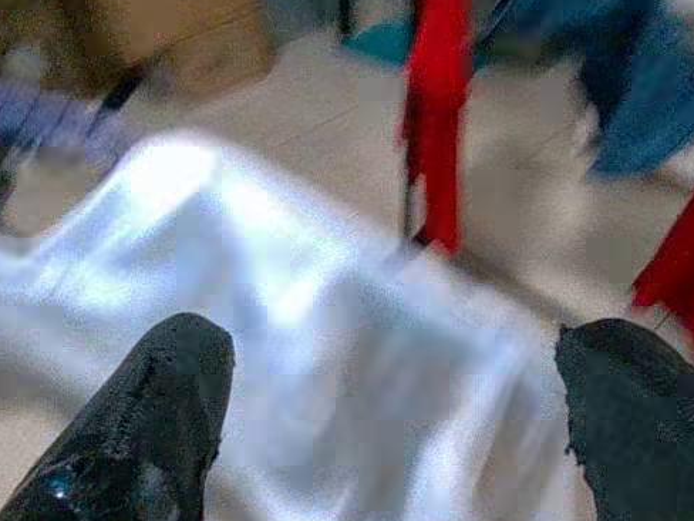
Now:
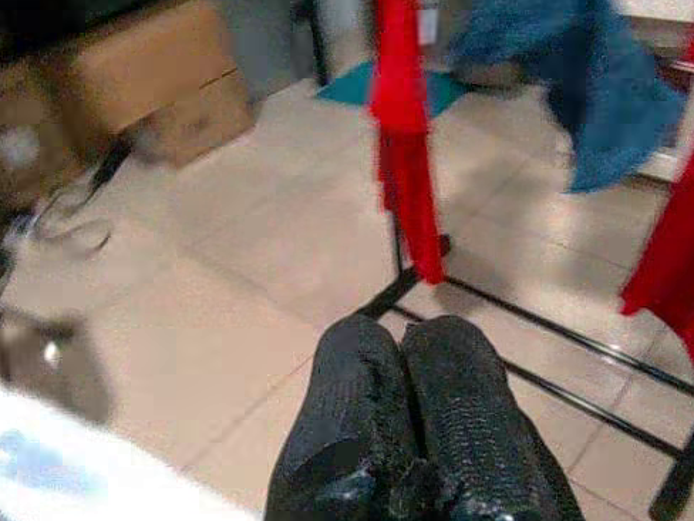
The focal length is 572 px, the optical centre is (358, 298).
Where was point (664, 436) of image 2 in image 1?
hidden
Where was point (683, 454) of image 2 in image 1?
hidden
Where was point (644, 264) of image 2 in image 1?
[659, 256]
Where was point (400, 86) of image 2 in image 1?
[441, 46]
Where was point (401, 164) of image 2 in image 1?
[429, 127]
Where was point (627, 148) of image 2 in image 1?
[667, 138]
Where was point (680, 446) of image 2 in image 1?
hidden
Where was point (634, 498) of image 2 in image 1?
hidden
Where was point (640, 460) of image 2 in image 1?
hidden
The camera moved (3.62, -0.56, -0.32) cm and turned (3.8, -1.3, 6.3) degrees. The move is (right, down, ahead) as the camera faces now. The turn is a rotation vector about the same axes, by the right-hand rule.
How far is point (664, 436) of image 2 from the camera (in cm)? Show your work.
Match in image 1: hidden, so can't triangulate
Estimated depth ≈ 95.3 cm
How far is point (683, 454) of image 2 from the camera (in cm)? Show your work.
Match in image 1: hidden, so can't triangulate
Estimated depth ≈ 91.6 cm
